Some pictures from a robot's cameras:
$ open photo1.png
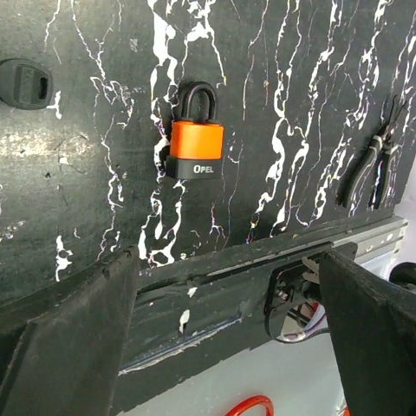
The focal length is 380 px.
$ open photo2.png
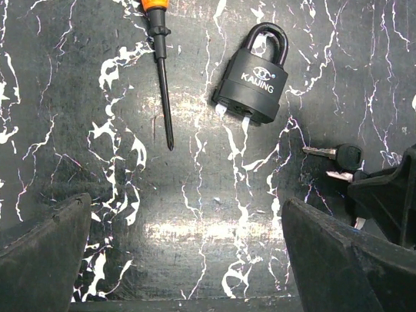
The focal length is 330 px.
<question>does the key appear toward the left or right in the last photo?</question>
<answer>Right</answer>
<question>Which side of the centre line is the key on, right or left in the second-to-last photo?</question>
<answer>Left</answer>
